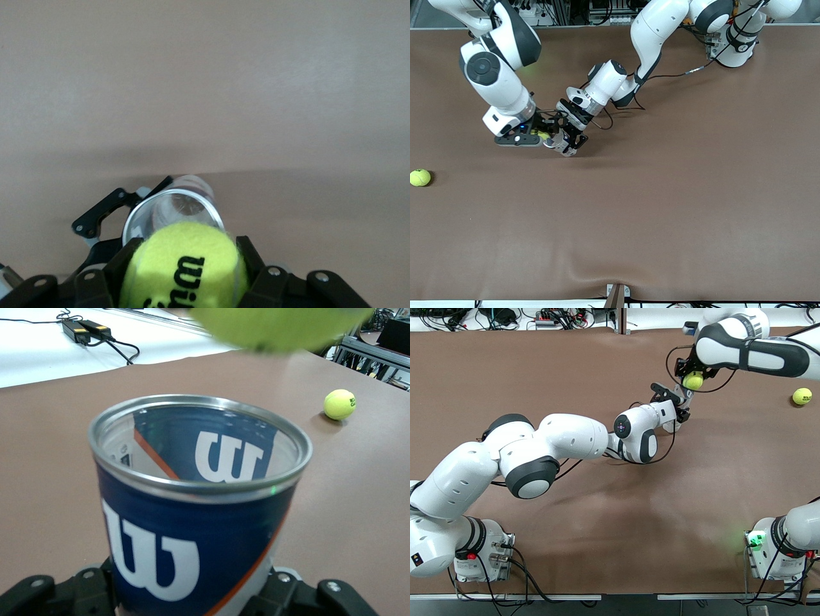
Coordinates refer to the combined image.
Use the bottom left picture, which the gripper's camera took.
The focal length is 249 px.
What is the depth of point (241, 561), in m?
0.085
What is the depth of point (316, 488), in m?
0.386
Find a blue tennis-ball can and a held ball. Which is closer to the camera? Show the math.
Blue tennis-ball can: at (191, 526), depth ≈ 7.3 cm
Held ball: at (275, 327), depth ≈ 14.9 cm
Comparison: 7.3 < 14.9
Closer: blue tennis-ball can
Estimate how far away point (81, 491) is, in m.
0.315
